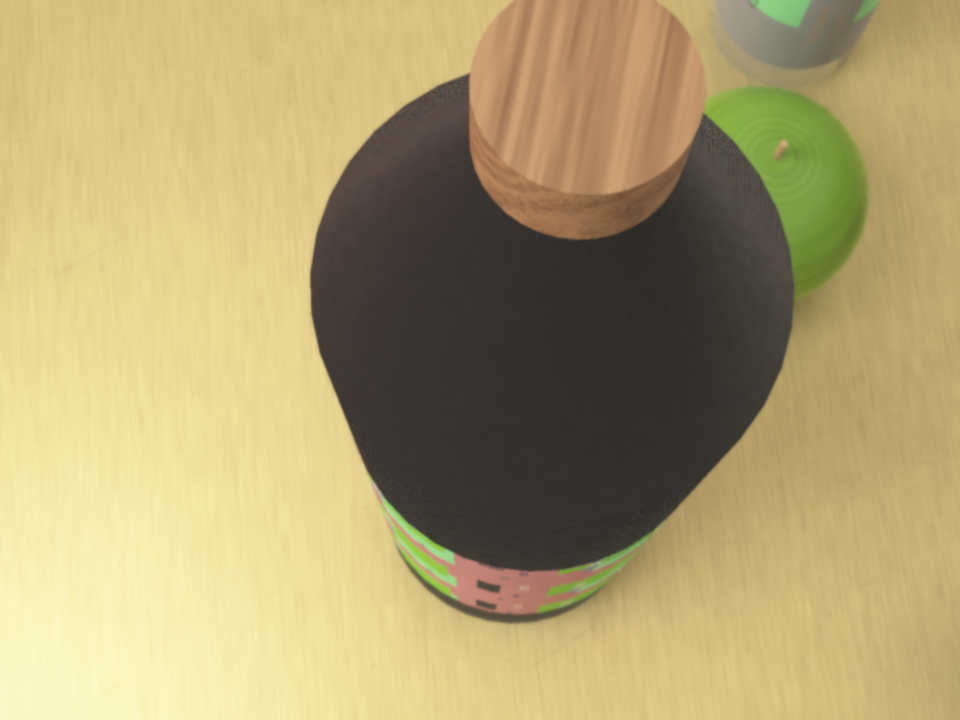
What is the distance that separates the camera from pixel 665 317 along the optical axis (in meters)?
0.209

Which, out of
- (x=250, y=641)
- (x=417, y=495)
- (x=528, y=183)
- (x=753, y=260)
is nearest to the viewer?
(x=528, y=183)

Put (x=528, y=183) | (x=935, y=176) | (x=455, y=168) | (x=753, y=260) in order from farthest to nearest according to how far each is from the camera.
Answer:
(x=935, y=176)
(x=753, y=260)
(x=455, y=168)
(x=528, y=183)

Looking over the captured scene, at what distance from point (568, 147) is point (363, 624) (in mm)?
317

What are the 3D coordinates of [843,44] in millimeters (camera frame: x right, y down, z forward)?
(129, -112, 491)

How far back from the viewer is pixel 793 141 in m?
0.436

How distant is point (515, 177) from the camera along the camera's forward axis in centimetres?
17.4

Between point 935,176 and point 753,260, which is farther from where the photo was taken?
point 935,176

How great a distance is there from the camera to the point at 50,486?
475 millimetres

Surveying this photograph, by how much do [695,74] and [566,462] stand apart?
76mm

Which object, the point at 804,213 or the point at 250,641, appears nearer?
the point at 804,213

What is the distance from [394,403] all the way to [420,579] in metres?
0.227

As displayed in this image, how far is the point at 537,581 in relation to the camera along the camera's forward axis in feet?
1.098

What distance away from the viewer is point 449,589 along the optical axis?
40.6 cm

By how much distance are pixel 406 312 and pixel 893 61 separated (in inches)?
14.10

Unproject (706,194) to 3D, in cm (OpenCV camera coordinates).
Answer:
(3.4, -2.5, 20.9)

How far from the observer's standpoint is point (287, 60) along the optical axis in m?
0.517

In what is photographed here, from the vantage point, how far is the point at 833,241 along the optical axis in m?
0.441

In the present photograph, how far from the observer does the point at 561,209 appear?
17.7 cm

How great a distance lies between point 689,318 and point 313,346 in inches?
11.41

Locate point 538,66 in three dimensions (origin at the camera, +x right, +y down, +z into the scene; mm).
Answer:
(7, -37, 176)

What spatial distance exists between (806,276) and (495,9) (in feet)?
0.540
